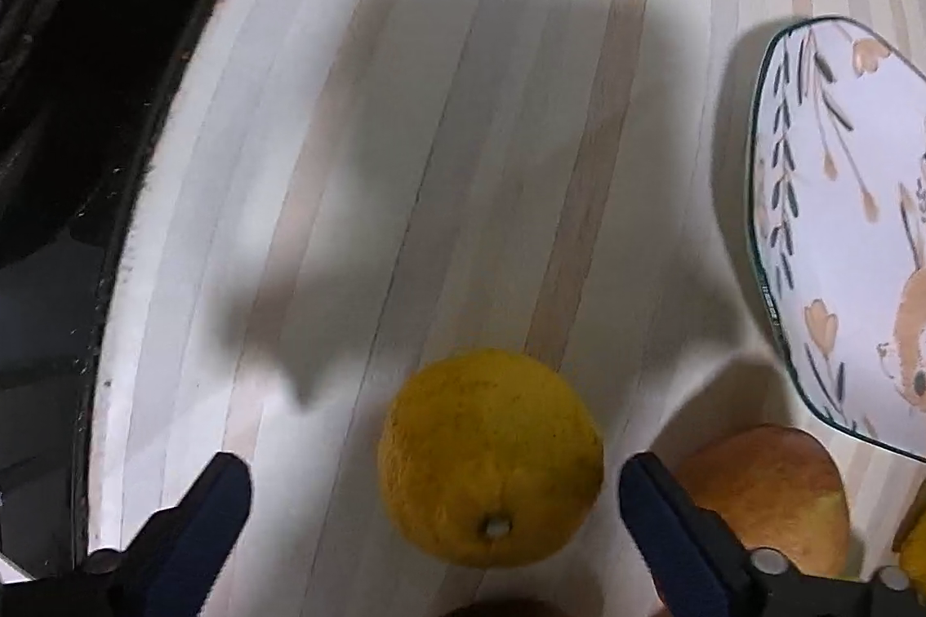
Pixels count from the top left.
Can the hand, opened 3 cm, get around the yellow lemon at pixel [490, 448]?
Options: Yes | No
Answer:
No
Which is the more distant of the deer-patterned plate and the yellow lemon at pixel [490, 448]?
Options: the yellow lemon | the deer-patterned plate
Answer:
the deer-patterned plate
